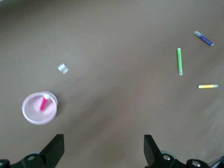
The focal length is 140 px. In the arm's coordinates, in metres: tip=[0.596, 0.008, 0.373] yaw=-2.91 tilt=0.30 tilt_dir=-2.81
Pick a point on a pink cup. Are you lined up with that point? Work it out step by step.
Pink cup: pixel (29, 118)
Spot straight below the gripper: (82, 96)
Gap right in the image ≈ -0.158 m
Gap up in the image ≈ -0.041 m
Image right, in the arm's axes = (cos(yaw), sin(yaw)) = (cos(-2.91), sin(-2.91)) = (-0.973, -0.230)
Image up, in the arm's axes = (-sin(yaw), cos(yaw)) = (0.230, -0.973)
Move = gap right × image right + gap up × image up = -0.158 × (-0.973, -0.230) + (-0.041) × (0.230, -0.973) = (0.144, 0.076) m
New position = tip + move = (0.596, 0.008) + (0.144, 0.076) = (0.740, 0.084) m
Distance to move = √(0.144² + 0.076²) = 0.163 m
Lined up (within 0.02 m)? 0.163 ≥ 0.02, so no
